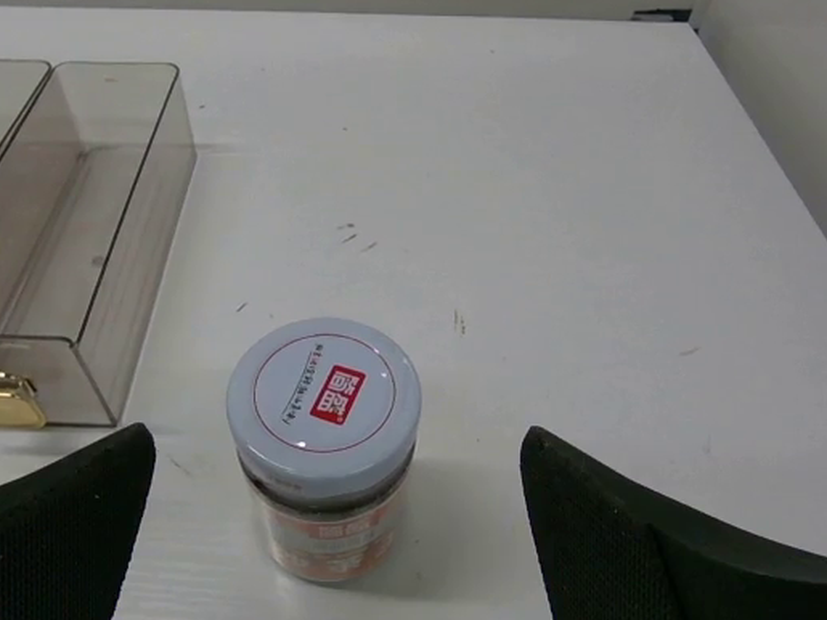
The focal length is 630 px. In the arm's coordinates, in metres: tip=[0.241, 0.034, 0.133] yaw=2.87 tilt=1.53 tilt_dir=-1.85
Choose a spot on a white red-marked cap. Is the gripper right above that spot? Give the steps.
White red-marked cap: pixel (325, 391)
Going straight down, the gripper lands at: (343, 531)
Offset right in the image ≈ -0.006 m
Offset up in the image ≈ 0.035 m
Image right, in the arm's axes = (cos(yaw), sin(yaw)) = (cos(2.87), sin(2.87)) = (-0.963, 0.268)
Image up, in the arm's axes = (-sin(yaw), cos(yaw)) = (-0.268, -0.963)
Move = offset right * image right + offset up * image up = -0.006 * (-0.963, 0.268) + 0.035 * (-0.268, -0.963) = (-0.004, -0.035) m
Target = tip + move = (0.241, 0.034) + (-0.004, -0.035) = (0.237, -0.001) m
Distance to move = sqrt((-0.004)^2 + (-0.035)^2) = 0.035 m
Lined up (within 0.02 m)? 0.035 >= 0.02, so no
